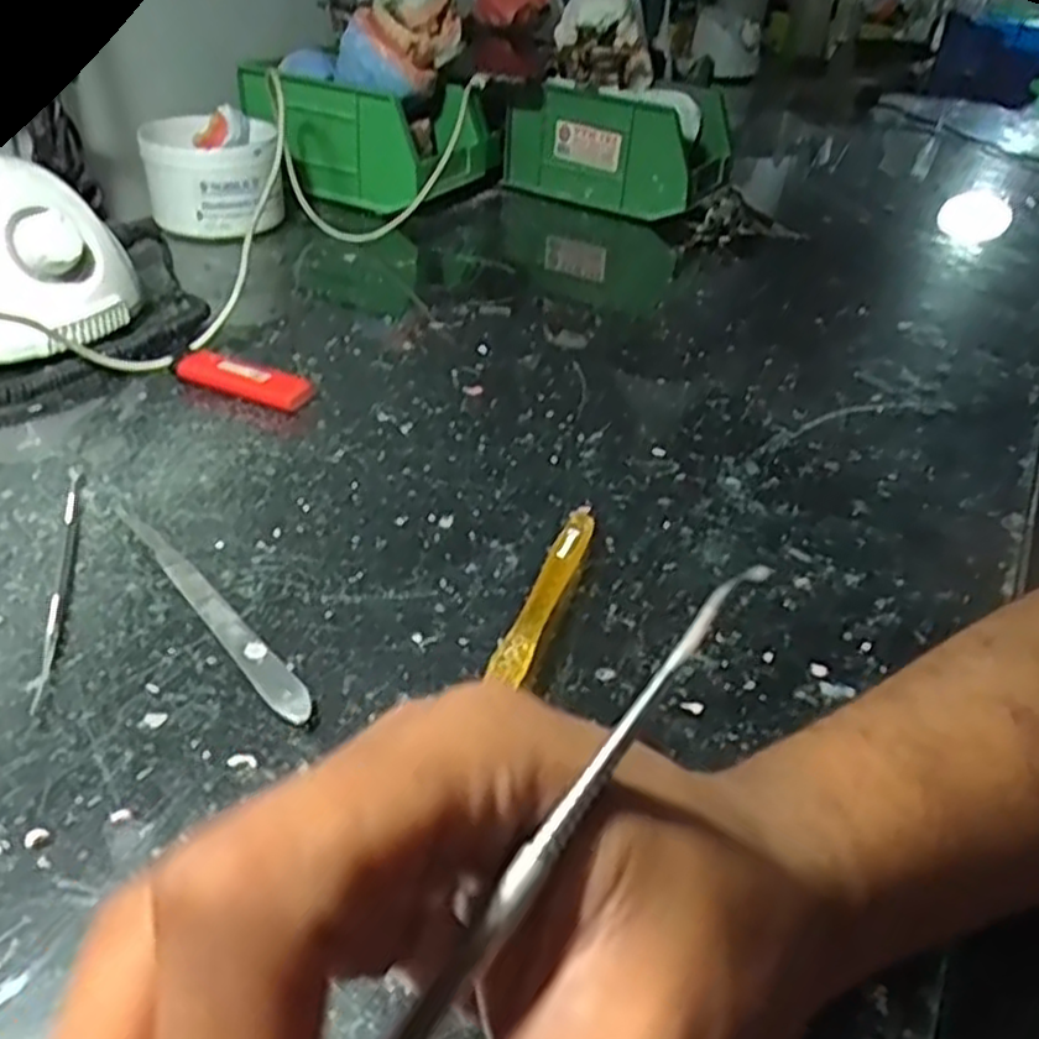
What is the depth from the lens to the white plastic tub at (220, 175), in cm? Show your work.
Edges: (144, 175), (282, 176)
Physical span across the view: about 9.6 cm
Apparent span = sqrt((282 - 144)^2 + (176 - 175)^2) = 138 px
Focal length: about 910 px
Depth = focal length * physical span / apparent span = 910 * 9.6 / 138 = 63.3 cm
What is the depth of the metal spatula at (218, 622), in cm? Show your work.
Edges: (115, 505), (309, 720)
Physical span across the view: about 10.4 cm
Apparent span = sqrt((309 - 115)^2 + (720 - 505)^2) = 290 px
Depth = focal length * physical span / apparent span = 910 * 10.4 / 290 = 32.6 cm
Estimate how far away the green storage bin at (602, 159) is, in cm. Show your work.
Edges: (503, 146), (731, 159)
Physical span across the view: about 19.6 cm
Apparent span = sqrt((731 - 503)^2 + (159 - 146)^2) = 228 px
Depth = focal length * physical span / apparent span = 910 * 19.6 / 228 = 78.2 cm
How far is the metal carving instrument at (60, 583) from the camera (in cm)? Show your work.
Edges: (79, 473), (37, 712)
Physical span across the view: about 9.0 cm
Apparent span = sqrt((79 - 37)^2 + (712 - 473)^2) = 243 px
Depth = focal length * physical span / apparent span = 910 * 9.0 / 243 = 33.7 cm
